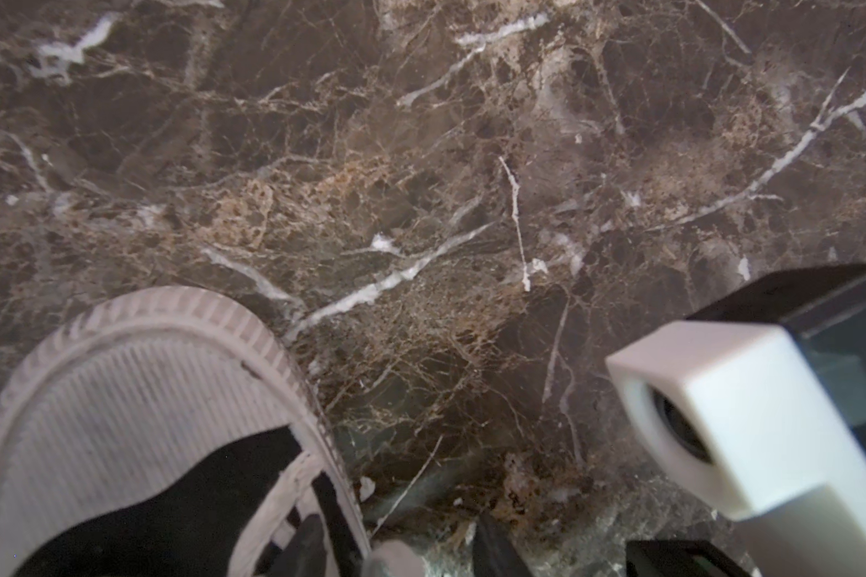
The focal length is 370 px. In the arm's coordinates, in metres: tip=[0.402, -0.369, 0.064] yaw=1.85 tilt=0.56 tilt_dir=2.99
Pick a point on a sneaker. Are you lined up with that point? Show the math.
Sneaker: at (159, 463)
Where the gripper would land: (358, 467)
Gap right in the picture ≈ -0.057 m
Gap up in the picture ≈ 0.017 m
Picture right, in the arm's axes = (cos(yaw), sin(yaw)) = (cos(1.85), sin(1.85)) = (-0.276, 0.961)
Picture up, in the arm's axes = (-sin(yaw), cos(yaw)) = (-0.961, -0.276)
Move = gap right × picture right + gap up × picture up = -0.057 × (-0.276, 0.961) + 0.017 × (-0.961, -0.276) = (-0.001, -0.059) m
Goal = tip + move = (0.402, -0.369) + (-0.001, -0.059) = (0.401, -0.428) m
Distance to move = √((-0.001)² + (-0.059)²) = 0.059 m
Lined up (within 0.02 m)? 0.059 ≥ 0.02, so no
